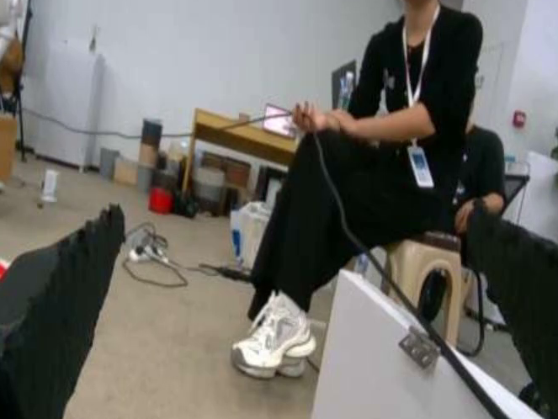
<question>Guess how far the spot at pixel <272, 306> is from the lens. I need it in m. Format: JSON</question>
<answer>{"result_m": 1.2}</answer>
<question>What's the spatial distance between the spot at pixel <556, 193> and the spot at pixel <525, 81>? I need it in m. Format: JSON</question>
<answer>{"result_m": 0.9}</answer>
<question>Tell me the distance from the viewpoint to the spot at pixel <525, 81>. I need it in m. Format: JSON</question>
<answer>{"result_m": 3.6}</answer>
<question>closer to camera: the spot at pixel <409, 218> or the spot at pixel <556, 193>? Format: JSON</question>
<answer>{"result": "spot at pixel <409, 218>"}</answer>
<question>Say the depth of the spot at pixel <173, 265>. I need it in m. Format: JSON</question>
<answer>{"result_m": 2.2}</answer>
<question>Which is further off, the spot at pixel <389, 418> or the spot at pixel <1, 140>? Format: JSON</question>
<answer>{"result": "spot at pixel <1, 140>"}</answer>
